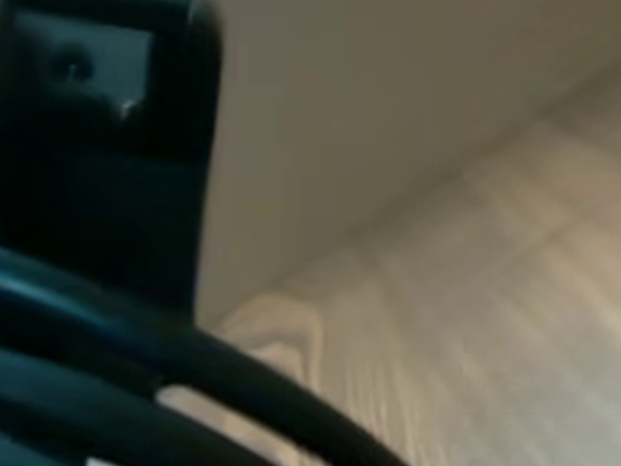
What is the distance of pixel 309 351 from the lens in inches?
29.32

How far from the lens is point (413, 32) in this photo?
34.42 inches

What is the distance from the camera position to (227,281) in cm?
93.1

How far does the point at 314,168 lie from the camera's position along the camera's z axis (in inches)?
35.56

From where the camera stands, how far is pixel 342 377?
672mm

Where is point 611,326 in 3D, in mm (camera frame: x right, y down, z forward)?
(179, 55, 523)

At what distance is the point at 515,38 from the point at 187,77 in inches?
31.02

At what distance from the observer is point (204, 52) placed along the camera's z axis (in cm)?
13.5

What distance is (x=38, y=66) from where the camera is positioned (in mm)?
133

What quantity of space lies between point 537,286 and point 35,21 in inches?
20.68

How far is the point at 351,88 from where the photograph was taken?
2.905 feet

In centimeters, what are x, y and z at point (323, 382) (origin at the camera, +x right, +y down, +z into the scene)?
(1.1, 11.2, 68.2)

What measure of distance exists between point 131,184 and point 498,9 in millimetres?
783

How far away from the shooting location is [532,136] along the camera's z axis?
2.815ft

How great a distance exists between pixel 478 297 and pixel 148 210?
529 millimetres

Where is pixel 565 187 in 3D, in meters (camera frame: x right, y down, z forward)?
(0.206, -0.036, 0.721)

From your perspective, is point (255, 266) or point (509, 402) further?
point (255, 266)

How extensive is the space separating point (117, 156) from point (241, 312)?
0.783m
